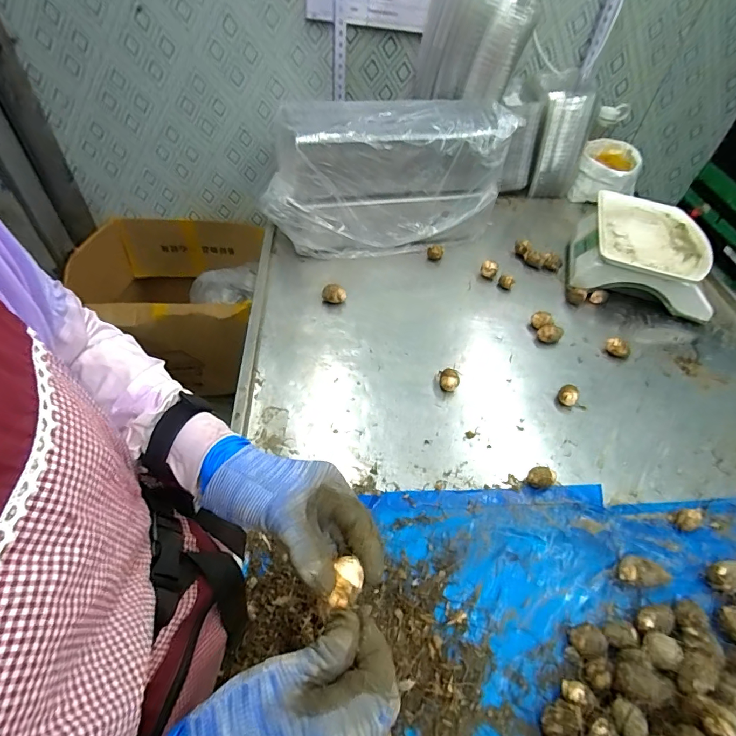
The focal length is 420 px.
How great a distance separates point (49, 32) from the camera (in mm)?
1087

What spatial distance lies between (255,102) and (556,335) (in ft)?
3.503

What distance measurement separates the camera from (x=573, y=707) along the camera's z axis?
0.455 metres

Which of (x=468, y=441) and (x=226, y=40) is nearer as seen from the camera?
(x=468, y=441)

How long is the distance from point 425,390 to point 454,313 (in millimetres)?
219

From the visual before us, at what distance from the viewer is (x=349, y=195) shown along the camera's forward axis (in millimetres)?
868

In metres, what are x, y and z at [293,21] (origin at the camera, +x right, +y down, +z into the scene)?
(-0.193, -0.901, 1.098)

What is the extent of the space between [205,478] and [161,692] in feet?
0.567

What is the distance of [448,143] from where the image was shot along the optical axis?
829 mm

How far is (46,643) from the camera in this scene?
7.28 inches

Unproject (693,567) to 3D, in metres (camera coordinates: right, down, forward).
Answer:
(0.450, 0.275, 0.583)

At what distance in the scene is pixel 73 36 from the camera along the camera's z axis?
1099 mm

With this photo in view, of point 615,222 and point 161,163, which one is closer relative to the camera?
point 615,222

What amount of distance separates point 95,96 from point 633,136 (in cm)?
162.1

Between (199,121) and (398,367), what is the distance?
3.429 ft

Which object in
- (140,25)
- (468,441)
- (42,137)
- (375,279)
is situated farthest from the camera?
(42,137)

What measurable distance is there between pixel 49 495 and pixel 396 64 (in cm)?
134.0

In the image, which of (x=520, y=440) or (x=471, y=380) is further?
(x=471, y=380)

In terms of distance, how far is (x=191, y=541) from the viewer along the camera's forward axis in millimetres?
388

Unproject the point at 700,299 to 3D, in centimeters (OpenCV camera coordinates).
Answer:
(68.1, -14.1, 86.4)

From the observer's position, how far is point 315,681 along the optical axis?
26.8cm

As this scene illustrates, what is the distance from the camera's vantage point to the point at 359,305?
2.927 feet

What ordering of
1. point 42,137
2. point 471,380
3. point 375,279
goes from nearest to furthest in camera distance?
point 471,380 → point 375,279 → point 42,137
